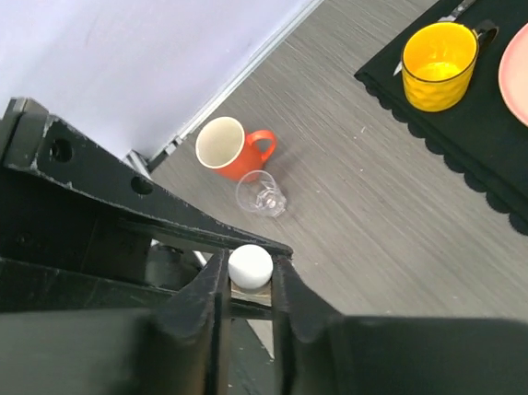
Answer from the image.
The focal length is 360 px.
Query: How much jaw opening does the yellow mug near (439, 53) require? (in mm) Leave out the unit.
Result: 92
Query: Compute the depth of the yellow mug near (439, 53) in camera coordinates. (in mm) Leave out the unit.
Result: 496
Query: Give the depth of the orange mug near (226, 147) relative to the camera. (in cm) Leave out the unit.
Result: 56.8
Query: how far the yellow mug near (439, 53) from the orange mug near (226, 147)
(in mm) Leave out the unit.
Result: 332
